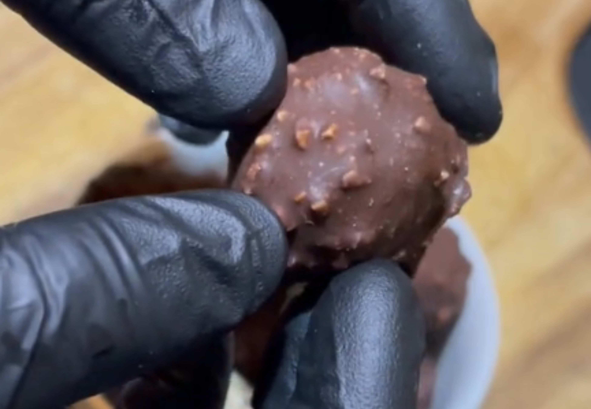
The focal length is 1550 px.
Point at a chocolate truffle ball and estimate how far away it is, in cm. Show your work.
Location: (356, 163)
Edges: (298, 62), (415, 268)
Apparent size = √((415 - 298)² + (268 - 62)²) = 237 px
Real size ≈ 3.1 cm
Distance = focal length × real size / apparent size = 1550 × 3.1 / 237 = 20.3 cm
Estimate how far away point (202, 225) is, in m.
0.196
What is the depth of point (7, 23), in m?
0.272
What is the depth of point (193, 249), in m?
0.194
